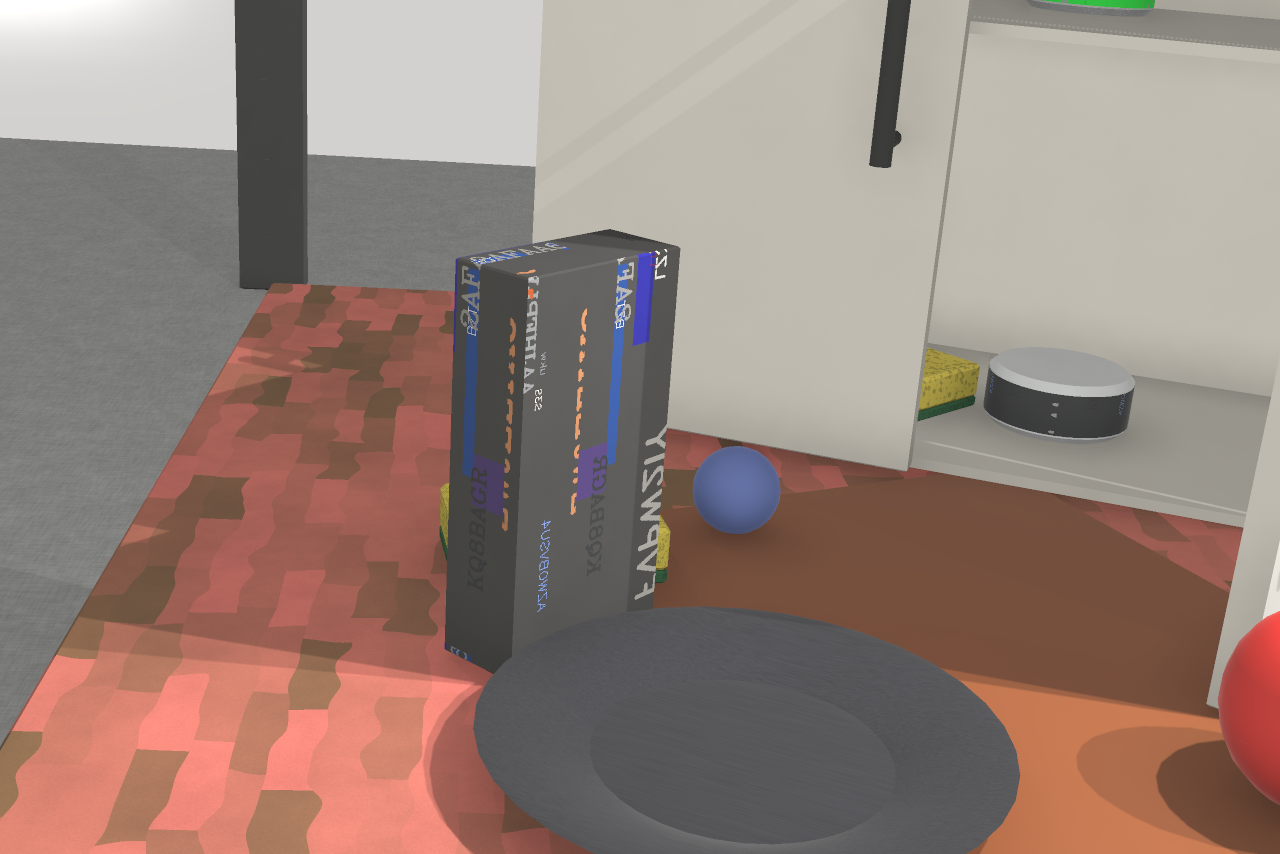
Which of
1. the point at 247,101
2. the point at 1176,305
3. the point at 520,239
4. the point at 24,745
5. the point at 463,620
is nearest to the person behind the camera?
the point at 24,745

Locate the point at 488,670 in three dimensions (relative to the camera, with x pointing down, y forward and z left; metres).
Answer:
(0.097, 0.629, 0.060)

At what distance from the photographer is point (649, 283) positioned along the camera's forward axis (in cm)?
62.2

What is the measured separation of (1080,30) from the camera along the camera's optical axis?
0.792 m

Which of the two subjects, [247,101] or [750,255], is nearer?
[750,255]

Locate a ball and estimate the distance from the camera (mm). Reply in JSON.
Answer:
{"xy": [736, 490], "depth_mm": 753}

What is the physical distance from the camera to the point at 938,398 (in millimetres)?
945

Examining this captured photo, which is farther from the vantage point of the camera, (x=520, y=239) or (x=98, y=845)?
(x=520, y=239)

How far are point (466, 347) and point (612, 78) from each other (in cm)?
31.0

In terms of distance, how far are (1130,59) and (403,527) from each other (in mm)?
562

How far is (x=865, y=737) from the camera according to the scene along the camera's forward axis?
594 mm

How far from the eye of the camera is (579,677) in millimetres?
609

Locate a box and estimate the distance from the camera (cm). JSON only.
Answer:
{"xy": [556, 437], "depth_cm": 60.4}

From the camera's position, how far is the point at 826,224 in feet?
2.763

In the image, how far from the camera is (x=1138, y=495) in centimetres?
84.8

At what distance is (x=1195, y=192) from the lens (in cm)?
101.3

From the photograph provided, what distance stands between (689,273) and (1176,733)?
0.375m

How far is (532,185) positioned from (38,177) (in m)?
1.426

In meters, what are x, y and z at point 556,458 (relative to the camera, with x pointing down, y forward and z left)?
(0.012, 0.607, 0.032)
